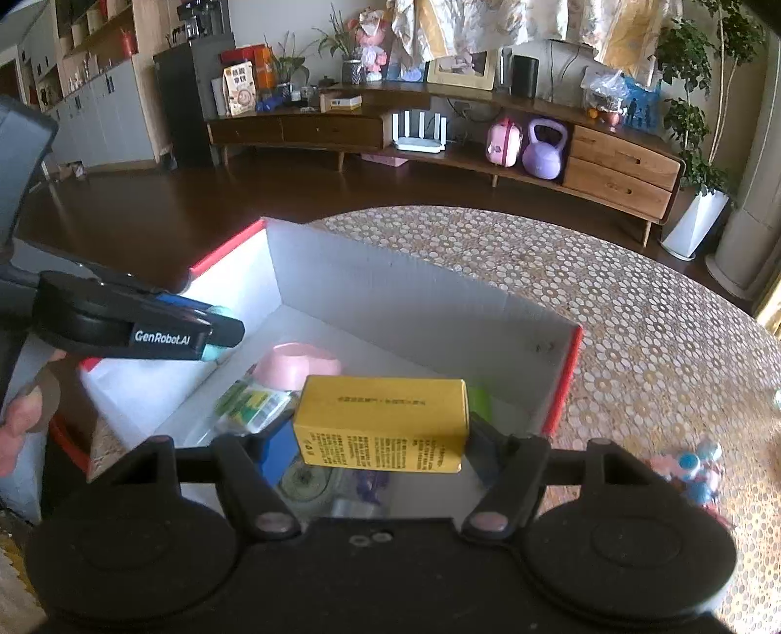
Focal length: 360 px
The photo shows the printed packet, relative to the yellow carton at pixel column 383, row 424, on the left.
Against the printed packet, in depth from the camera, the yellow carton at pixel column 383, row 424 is closer.
